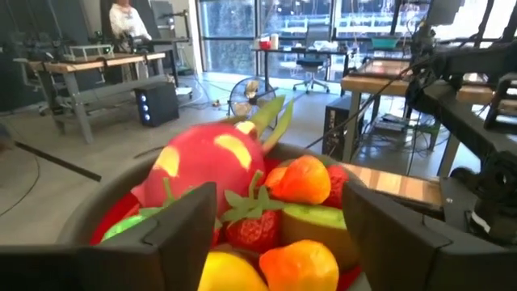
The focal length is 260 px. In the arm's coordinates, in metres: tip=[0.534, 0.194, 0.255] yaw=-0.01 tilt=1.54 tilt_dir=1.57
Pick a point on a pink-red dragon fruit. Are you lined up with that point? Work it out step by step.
Pink-red dragon fruit: pixel (206, 162)
Spot straight below the gripper: (284, 242)
Gap right in the image ≈ -0.044 m
Gap up in the image ≈ 0.052 m
Image right, in the arm's axes = (cos(yaw), sin(yaw)) = (cos(-0.01), sin(-0.01)) = (1.000, -0.010)
Image up, in the arm's axes = (-sin(yaw), cos(yaw)) = (0.010, 1.000)
Move = gap right * image right + gap up * image up = -0.044 * (1.000, -0.010) + 0.052 * (0.010, 1.000) = (-0.043, 0.052) m
Target = tip + move = (0.534, 0.194) + (-0.043, 0.052) = (0.491, 0.246) m
Distance to move = sqrt((-0.043)^2 + 0.052^2) = 0.067 m
Lined up (within 0.02 m)? 0.067 >= 0.02, so no
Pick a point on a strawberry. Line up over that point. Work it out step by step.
Strawberry: pixel (249, 226)
Spot straight below the gripper: (284, 242)
Gap right in the image ≈ -0.016 m
Gap up in the image ≈ 0.017 m
Image right, in the arm's axes = (cos(yaw), sin(yaw)) = (cos(-0.01), sin(-0.01)) = (1.000, -0.010)
Image up, in the arm's axes = (-sin(yaw), cos(yaw)) = (0.010, 1.000)
Move = gap right * image right + gap up * image up = -0.016 * (1.000, -0.010) + 0.017 * (0.010, 1.000) = (-0.016, 0.017) m
Target = tip + move = (0.534, 0.194) + (-0.016, 0.017) = (0.518, 0.211) m
Distance to move = sqrt((-0.016)^2 + 0.017^2) = 0.023 m
Lined up before moving (within 0.02 m)? 0.023 >= 0.02, so no
